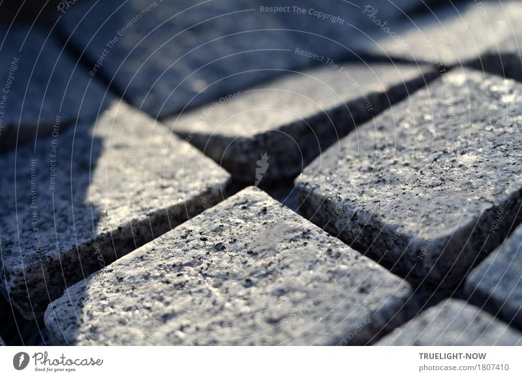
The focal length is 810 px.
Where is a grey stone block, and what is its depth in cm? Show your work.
Location: (233, 284)
Endpoints: (47, 308), (408, 284)
Size in the image = √((408 − 47)² + (308 − 284)²) = 362 px
Actual size ≈ 13.0 cm
Depth = focal length × actual size / size in the image = 810 × 13.0 / 362 = 29.1 cm
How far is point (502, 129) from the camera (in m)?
0.33
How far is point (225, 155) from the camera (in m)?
0.37
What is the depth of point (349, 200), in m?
0.31
